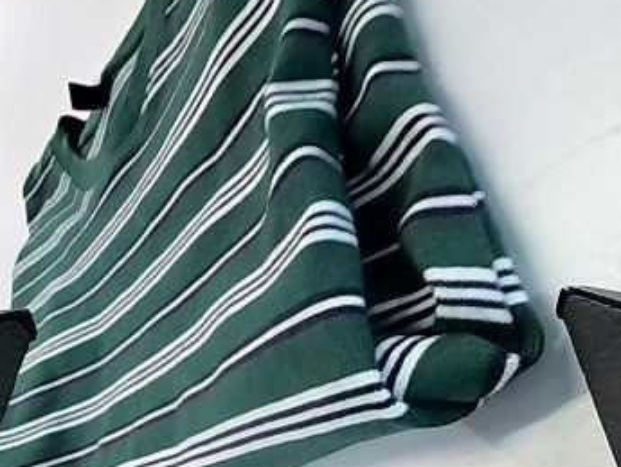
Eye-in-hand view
point (360, 413)-point (150, 183) closer to camera ... point (360, 413)
larger camera distance point (481, 330) or point (108, 350) ... point (108, 350)
point (607, 53) z distance from camera (cm) ... 12.7
